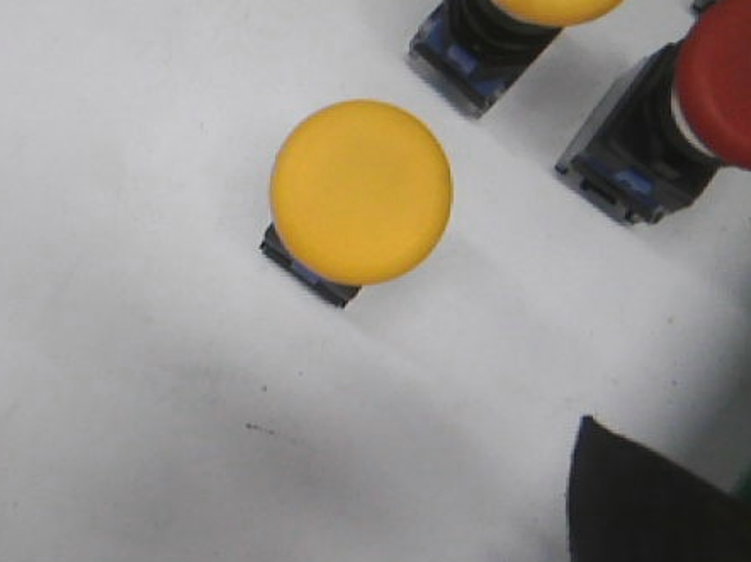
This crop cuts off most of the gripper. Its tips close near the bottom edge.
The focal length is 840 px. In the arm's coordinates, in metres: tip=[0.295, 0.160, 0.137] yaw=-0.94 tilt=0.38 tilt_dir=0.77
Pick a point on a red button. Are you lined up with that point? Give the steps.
Red button: pixel (750, 63)
Where the gripper would land: (290, 424)
Gap right in the image ≈ 0.093 m
Gap up in the image ≈ 0.087 m
Image right, in the arm's axes = (cos(yaw), sin(yaw)) = (cos(-0.94), sin(-0.94)) = (0.590, -0.808)
Image up, in the arm's axes = (-sin(yaw), cos(yaw)) = (0.808, 0.590)
Move = gap right · image right + gap up · image up = 0.093 · (0.590, -0.808) + 0.087 · (0.808, 0.590) = (0.125, -0.024) m
Target = tip + move = (0.295, 0.160) + (0.125, -0.024) = (0.420, 0.136) m
Length of the move = √(0.125² + (-0.024)²) = 0.127 m
Lined up (within 0.02 m)? 0.127 ≥ 0.02, so no
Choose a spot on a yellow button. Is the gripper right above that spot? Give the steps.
Yellow button: pixel (361, 174)
Where the gripper would land: (290, 424)
Gap right in the image ≈ 0.014 m
Gap up in the image ≈ 0.062 m
Image right, in the arm's axes = (cos(yaw), sin(yaw)) = (cos(-0.94), sin(-0.94)) = (0.590, -0.808)
Image up, in the arm's axes = (-sin(yaw), cos(yaw)) = (0.808, 0.590)
Move = gap right · image right + gap up · image up = 0.014 · (0.590, -0.808) + 0.062 · (0.808, 0.590) = (0.058, 0.025) m
Target = tip + move = (0.295, 0.160) + (0.058, 0.025) = (0.353, 0.185) m
Length of the move = √(0.058² + 0.025²) = 0.063 m
Lined up (within 0.02 m)? 0.063 ≥ 0.02, so no
